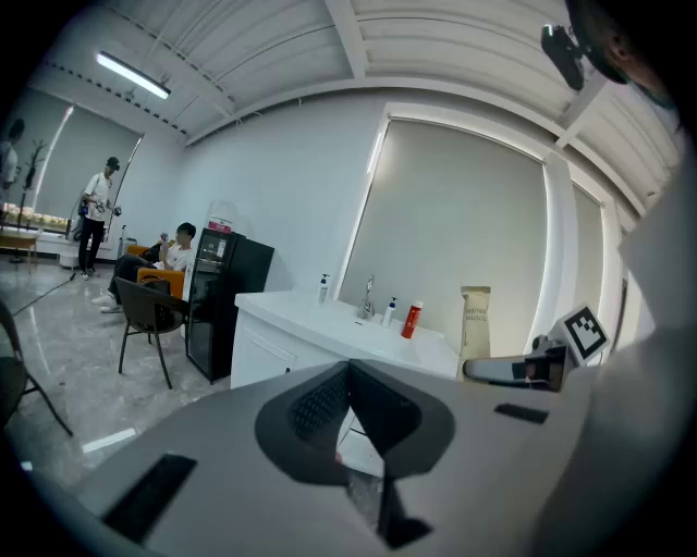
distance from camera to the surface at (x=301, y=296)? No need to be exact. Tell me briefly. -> 42 in.
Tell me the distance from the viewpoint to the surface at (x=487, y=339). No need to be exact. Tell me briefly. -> I'd estimate 7 in.
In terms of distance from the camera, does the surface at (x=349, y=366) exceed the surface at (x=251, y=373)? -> No
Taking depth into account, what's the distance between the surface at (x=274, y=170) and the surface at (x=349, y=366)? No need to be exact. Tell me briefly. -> ~66 in
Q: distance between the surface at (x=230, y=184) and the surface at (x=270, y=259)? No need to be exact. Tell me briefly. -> Just about 44 in.
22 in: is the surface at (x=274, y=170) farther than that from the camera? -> Yes
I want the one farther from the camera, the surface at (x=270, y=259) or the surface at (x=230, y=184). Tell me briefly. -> The farther one is the surface at (x=230, y=184).
